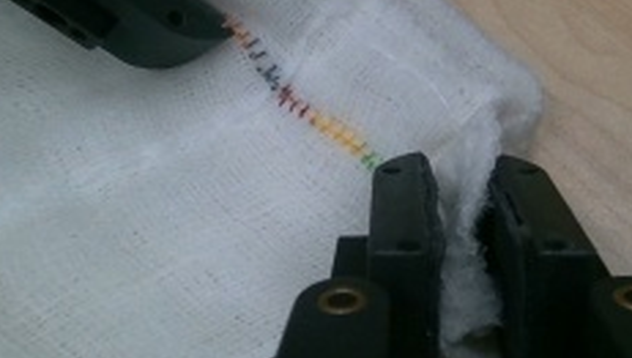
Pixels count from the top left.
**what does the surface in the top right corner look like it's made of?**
light wood

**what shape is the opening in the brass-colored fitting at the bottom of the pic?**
round

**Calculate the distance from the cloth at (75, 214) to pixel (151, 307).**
about 2.1 centimeters

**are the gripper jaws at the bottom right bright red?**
No, those gripper jaws are black.

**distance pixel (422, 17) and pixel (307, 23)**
about 2.1 centimeters

